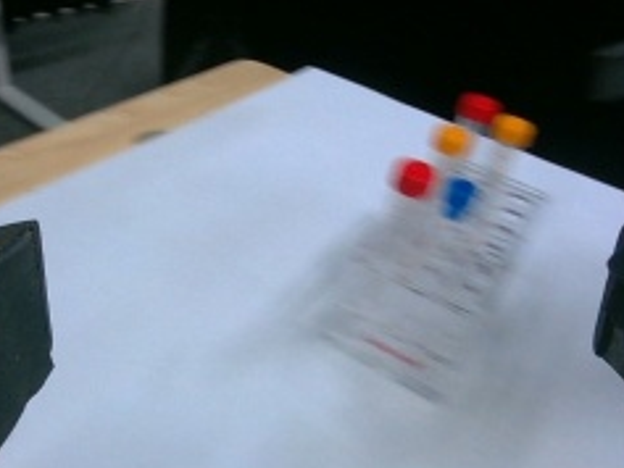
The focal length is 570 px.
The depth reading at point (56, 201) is 42.0 centimetres.
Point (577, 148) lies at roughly 98.3 centimetres from the camera.
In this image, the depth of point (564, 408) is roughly 35.7 centimetres.
